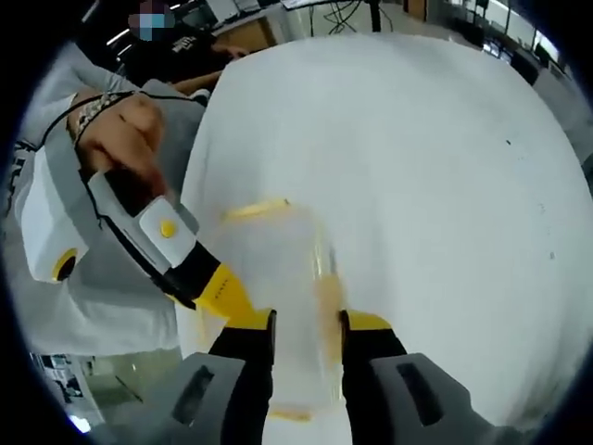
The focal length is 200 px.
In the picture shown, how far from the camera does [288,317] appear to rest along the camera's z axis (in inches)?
7.54

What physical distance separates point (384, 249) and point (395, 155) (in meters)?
0.121

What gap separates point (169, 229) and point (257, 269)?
0.488ft

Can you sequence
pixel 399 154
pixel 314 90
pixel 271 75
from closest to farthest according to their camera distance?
pixel 399 154 < pixel 314 90 < pixel 271 75

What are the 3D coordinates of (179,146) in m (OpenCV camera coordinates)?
(-0.253, -0.161, 0.316)

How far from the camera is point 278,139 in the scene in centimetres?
26.4

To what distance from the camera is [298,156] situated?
0.808 ft

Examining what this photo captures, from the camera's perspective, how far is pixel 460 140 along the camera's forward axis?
0.201m

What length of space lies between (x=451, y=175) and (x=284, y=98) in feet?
0.960

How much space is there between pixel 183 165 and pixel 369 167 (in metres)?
0.337

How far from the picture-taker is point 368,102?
0.253 meters

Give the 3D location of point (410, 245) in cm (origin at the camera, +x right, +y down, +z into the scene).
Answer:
(11.2, 2.1, 18.4)

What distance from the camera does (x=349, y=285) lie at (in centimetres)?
18.8

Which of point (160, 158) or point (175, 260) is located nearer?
point (175, 260)

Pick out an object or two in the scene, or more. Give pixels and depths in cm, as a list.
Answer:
- container (278, 278): 20.6 cm

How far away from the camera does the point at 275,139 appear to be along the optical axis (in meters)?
0.265

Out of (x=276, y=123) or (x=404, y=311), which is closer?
(x=404, y=311)

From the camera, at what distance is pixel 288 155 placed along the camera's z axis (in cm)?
25.1
